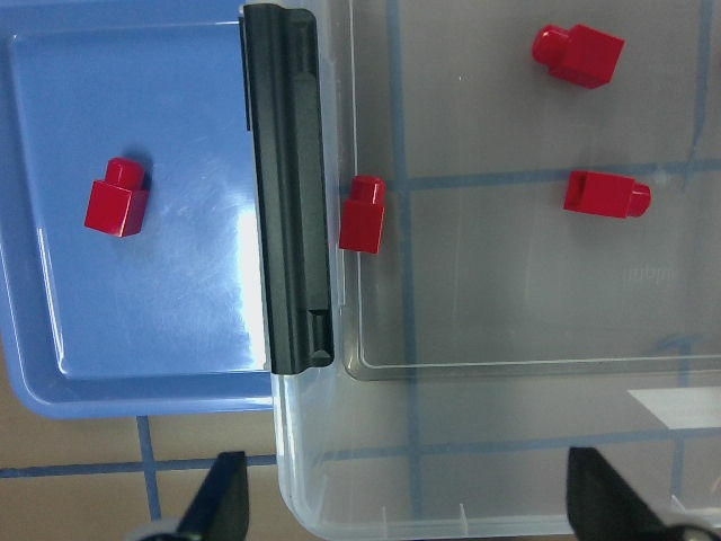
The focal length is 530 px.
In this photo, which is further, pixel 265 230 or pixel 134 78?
pixel 134 78

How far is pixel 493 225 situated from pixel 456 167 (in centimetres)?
5.7

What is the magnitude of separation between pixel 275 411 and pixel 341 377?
17.0 centimetres

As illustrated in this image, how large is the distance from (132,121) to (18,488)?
356 millimetres

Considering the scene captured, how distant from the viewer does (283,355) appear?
26.4 cm

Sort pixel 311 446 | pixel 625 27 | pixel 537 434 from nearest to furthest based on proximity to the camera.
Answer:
pixel 311 446 → pixel 625 27 → pixel 537 434

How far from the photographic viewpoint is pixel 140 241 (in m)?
0.44

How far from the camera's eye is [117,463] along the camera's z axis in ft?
1.58

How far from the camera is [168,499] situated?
487 millimetres

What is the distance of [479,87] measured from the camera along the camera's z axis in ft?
1.33

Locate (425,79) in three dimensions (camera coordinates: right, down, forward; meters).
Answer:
(0.043, -0.148, 0.406)

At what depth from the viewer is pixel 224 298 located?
450 mm

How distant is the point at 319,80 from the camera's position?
0.817ft

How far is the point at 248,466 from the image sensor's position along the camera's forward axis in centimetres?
47.3

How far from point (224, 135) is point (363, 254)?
14.6cm

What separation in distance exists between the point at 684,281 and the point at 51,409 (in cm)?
53.7

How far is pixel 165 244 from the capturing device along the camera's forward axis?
1.448ft

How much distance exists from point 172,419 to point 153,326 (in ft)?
0.28

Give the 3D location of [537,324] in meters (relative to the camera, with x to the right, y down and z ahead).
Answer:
(0.142, 0.045, 0.444)

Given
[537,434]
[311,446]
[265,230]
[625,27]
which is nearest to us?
[265,230]

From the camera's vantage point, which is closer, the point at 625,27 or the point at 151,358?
the point at 625,27

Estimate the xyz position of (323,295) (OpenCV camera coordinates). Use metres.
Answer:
(-0.023, 0.012, 0.266)

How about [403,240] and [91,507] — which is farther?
[91,507]
